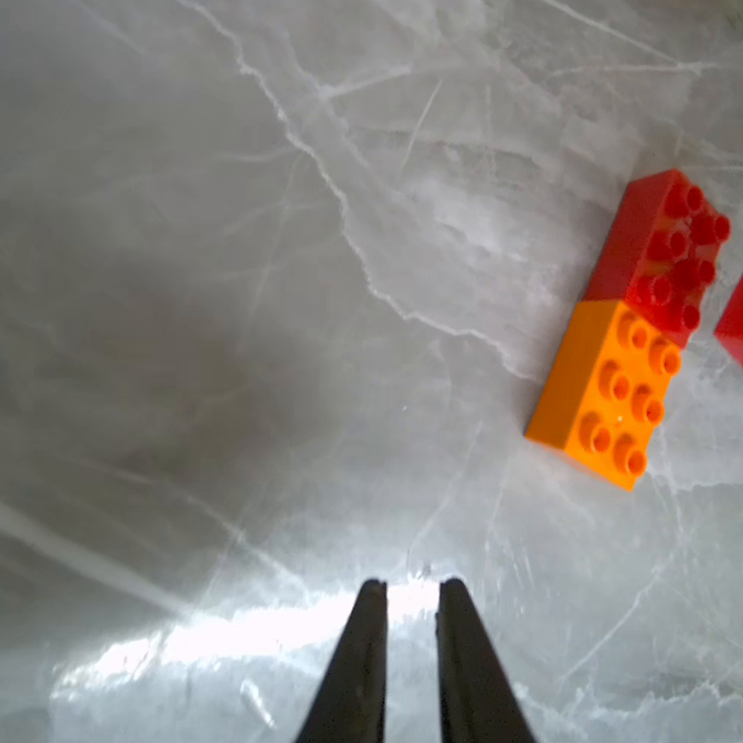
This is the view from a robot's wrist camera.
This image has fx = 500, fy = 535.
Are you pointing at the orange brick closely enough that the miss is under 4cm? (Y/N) N
